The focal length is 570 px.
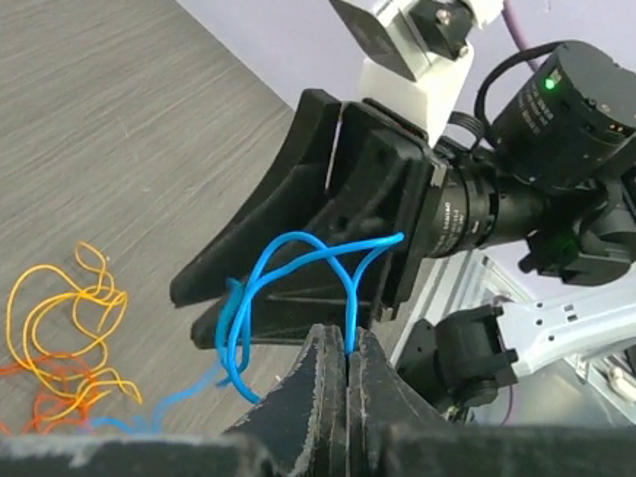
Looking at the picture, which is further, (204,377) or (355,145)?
(204,377)

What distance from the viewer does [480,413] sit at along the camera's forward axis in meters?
0.68

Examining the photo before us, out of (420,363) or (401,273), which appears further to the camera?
(420,363)

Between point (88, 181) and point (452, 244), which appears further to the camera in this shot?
point (88, 181)

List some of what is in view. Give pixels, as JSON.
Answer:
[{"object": "blue cable", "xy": [314, 257]}]

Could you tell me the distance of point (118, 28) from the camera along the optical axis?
70.2cm

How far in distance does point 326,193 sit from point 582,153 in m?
0.12

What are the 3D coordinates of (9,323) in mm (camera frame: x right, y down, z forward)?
(-238, 66, 455)

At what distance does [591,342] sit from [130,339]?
1.353 feet

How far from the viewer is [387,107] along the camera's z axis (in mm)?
261

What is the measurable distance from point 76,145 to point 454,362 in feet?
1.39

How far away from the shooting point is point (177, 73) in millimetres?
714

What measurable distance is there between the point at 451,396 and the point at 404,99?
38.6 centimetres

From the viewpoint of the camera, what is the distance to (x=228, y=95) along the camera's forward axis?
0.75 m

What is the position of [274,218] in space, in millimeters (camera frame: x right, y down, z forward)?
(-20, -10, 280)

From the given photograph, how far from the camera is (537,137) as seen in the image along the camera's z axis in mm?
264

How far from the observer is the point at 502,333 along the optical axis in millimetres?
530

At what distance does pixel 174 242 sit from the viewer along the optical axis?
1.902 ft
